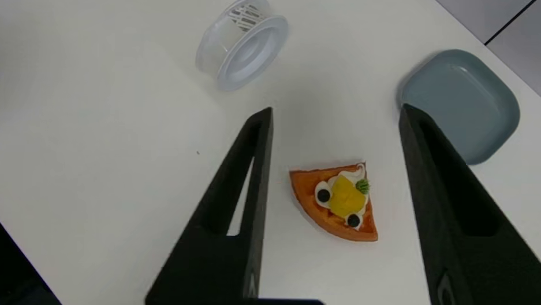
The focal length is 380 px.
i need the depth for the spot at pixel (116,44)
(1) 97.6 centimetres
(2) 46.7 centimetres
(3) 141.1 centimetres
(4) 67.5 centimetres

(2)

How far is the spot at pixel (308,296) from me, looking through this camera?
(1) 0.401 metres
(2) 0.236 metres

(1)

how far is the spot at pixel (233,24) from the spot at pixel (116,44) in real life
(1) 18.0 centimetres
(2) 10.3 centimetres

(1)

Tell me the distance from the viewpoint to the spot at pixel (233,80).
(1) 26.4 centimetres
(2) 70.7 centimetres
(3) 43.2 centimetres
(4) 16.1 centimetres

(3)

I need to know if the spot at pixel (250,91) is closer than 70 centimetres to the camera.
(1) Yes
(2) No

(1)

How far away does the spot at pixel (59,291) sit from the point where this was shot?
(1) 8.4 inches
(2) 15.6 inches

(2)

